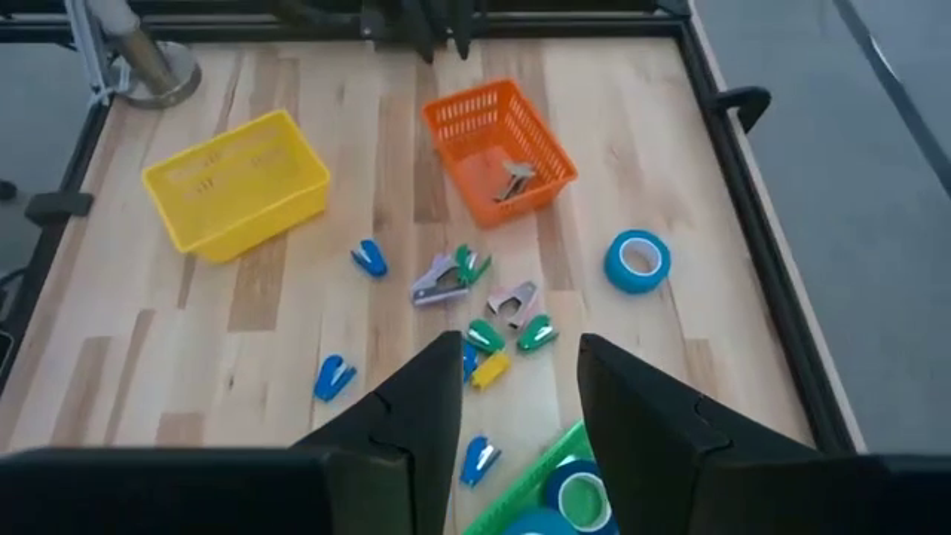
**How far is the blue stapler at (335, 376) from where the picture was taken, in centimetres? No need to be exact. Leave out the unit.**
43

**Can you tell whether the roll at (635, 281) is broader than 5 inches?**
No.

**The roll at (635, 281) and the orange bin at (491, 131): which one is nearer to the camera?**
roll

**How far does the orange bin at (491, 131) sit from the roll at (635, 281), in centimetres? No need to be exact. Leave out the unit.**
25

